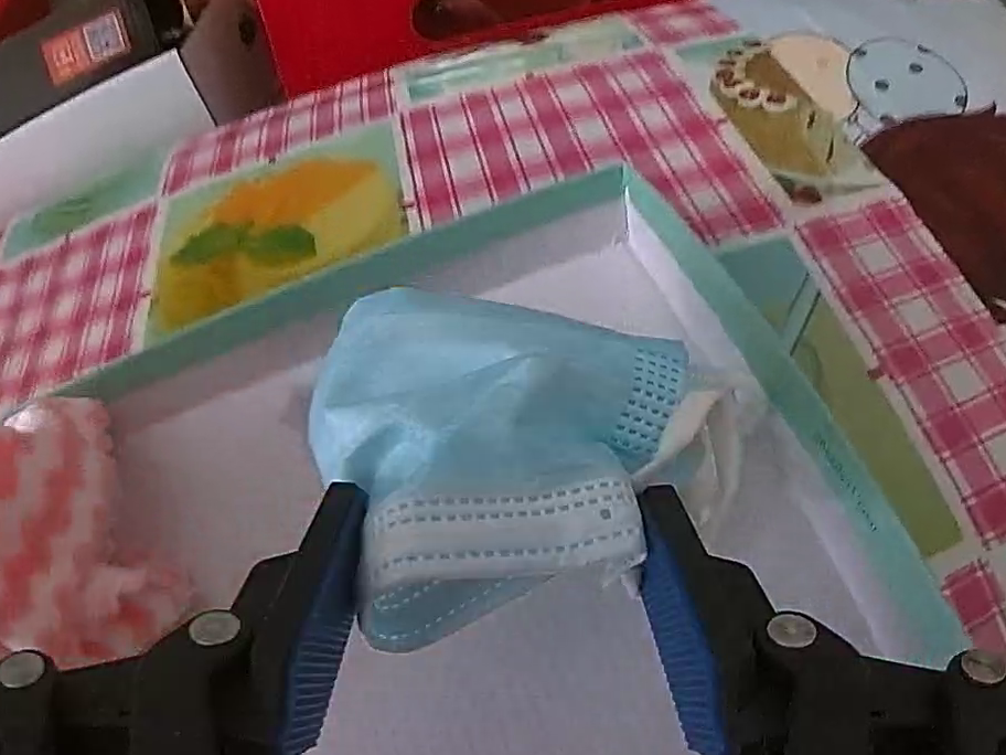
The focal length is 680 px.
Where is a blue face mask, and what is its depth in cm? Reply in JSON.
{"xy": [493, 432], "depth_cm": 11.5}
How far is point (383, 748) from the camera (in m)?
0.13
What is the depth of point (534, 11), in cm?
39.2
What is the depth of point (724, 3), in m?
0.31
